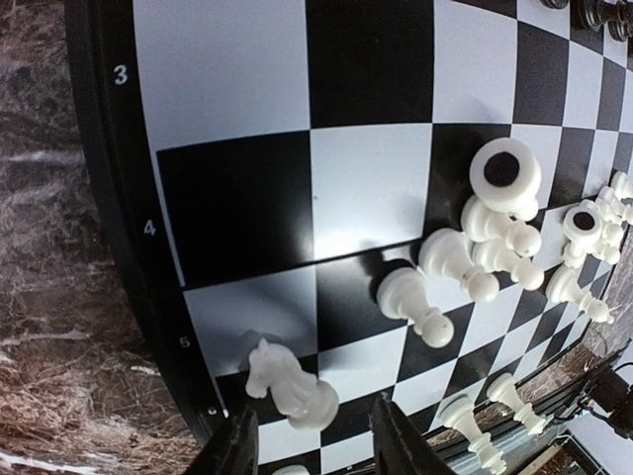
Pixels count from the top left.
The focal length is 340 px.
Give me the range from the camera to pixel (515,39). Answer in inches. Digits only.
2.8
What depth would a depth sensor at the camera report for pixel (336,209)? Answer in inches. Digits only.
3.1
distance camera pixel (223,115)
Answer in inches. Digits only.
2.4
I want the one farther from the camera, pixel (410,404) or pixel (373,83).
pixel (410,404)
